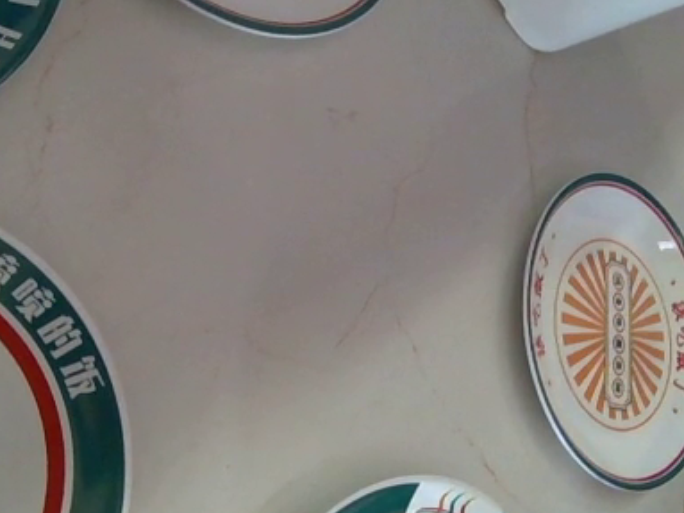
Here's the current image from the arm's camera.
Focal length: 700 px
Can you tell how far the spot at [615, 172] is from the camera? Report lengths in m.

~0.46 m

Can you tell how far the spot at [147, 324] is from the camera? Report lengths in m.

~0.26 m

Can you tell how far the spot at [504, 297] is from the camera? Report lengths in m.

~0.38 m

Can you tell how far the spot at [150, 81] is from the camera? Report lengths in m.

~0.28 m

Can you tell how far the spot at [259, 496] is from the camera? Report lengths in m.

~0.28 m

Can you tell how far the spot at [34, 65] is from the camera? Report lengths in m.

~0.25 m

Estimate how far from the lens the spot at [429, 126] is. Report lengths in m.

~0.36 m

